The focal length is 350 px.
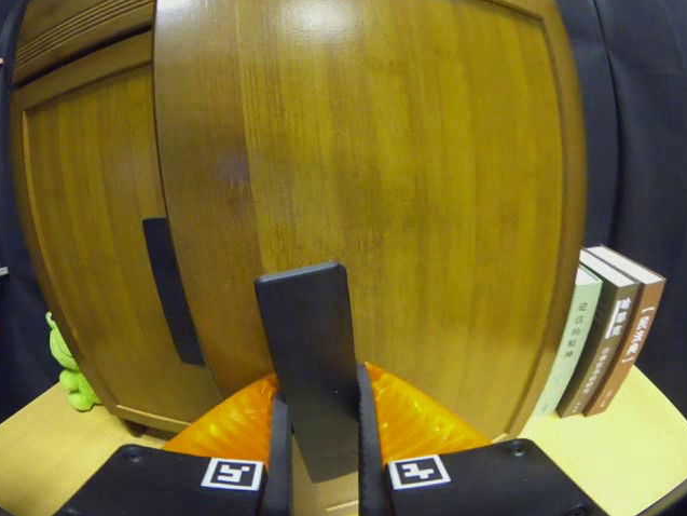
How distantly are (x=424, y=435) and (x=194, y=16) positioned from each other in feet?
0.60

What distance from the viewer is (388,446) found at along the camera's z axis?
8.8 cm

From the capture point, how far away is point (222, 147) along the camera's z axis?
4.56 inches

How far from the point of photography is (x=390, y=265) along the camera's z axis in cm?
17.6

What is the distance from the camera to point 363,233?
0.539ft

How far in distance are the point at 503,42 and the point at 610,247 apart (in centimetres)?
104.2

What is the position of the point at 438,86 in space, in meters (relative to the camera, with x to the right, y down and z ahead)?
(0.052, -0.100, 0.157)

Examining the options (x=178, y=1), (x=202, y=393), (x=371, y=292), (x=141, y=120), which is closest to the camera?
(x=178, y=1)

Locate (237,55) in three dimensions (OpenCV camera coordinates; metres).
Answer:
(-0.040, -0.086, 0.106)

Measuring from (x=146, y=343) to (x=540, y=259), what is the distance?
370 millimetres

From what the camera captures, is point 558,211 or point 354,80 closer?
point 354,80

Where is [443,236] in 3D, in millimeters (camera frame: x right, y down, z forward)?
(56, -12, 185)

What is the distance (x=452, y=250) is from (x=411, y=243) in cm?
3.0

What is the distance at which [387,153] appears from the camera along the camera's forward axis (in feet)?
0.52

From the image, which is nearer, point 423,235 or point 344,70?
point 344,70

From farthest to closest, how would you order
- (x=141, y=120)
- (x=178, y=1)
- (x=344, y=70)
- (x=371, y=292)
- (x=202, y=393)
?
(x=202, y=393)
(x=141, y=120)
(x=371, y=292)
(x=344, y=70)
(x=178, y=1)

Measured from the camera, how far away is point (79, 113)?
0.21 m

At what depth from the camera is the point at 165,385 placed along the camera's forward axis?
0.34 m

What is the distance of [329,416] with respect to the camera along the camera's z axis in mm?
134

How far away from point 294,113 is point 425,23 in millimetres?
99

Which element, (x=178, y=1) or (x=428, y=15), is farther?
(x=428, y=15)

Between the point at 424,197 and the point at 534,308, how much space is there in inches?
6.15

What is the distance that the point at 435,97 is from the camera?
0.518ft
